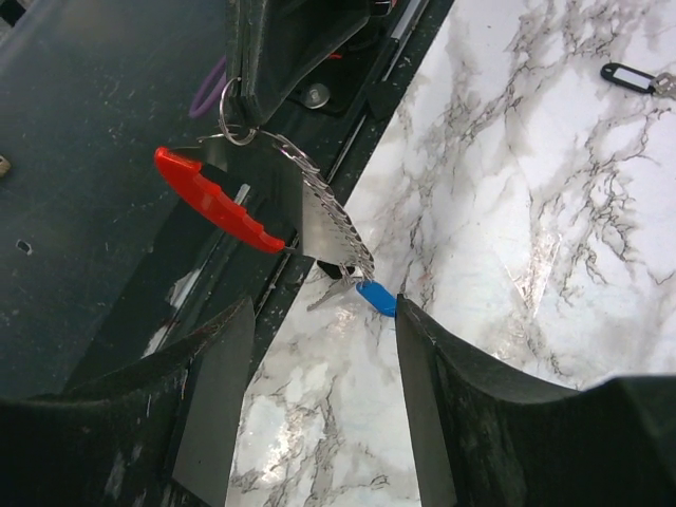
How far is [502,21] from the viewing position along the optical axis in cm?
41.3

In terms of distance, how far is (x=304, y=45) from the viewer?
16.1cm

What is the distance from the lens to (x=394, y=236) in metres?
0.356

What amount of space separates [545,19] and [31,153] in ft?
1.864

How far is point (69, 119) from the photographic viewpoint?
18.56 inches

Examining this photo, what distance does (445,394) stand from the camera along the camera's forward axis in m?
0.082

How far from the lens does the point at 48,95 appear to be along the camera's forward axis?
49.2 centimetres

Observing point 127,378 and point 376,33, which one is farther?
point 376,33

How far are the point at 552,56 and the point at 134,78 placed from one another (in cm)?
44.8

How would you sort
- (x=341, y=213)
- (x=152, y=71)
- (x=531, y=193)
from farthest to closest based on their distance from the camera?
(x=152, y=71)
(x=531, y=193)
(x=341, y=213)

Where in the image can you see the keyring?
(219, 204)

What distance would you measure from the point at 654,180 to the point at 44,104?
2.092 feet

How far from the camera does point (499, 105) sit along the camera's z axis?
0.381m

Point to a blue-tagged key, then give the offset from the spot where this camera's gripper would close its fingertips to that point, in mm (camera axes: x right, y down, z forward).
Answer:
(377, 299), offset (35, 15, 179)

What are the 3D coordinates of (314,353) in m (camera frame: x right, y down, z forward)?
(-0.021, 0.078, 0.334)

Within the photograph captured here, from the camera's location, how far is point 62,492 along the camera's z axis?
2.11 inches

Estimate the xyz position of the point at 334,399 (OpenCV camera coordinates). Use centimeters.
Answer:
(-0.5, 11.1, 31.9)

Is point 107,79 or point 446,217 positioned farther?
point 107,79

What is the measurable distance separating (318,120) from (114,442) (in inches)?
15.26
